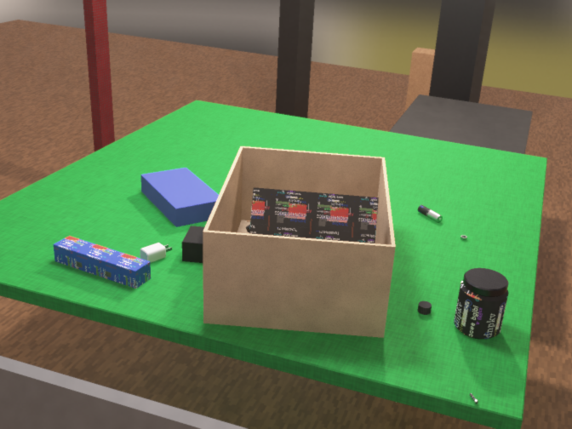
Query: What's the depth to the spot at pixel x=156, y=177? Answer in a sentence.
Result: The camera sees the spot at pixel x=156, y=177 at a depth of 1.60 metres.
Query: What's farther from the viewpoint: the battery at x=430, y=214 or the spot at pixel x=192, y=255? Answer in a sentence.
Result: Looking at the battery at x=430, y=214 and the spot at pixel x=192, y=255, the one further back is the battery at x=430, y=214.
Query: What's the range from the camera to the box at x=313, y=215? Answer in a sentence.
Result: From where the picture was taken, the box at x=313, y=215 is about 1.13 metres away.
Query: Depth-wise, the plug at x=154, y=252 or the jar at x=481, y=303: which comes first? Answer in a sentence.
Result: Comparing the plug at x=154, y=252 and the jar at x=481, y=303, the smaller distance from the camera belongs to the jar.
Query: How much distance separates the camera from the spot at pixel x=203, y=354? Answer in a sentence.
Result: In camera coordinates, the spot at pixel x=203, y=354 has a depth of 2.15 metres.
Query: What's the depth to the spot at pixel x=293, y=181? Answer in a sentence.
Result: In camera coordinates, the spot at pixel x=293, y=181 has a depth of 1.46 metres.
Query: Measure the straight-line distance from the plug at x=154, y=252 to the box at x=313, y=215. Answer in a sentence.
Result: A straight line from the plug at x=154, y=252 to the box at x=313, y=215 would be 0.36 metres long.
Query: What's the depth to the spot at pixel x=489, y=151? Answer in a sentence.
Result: Measured from the camera, the spot at pixel x=489, y=151 is 2.01 metres away.
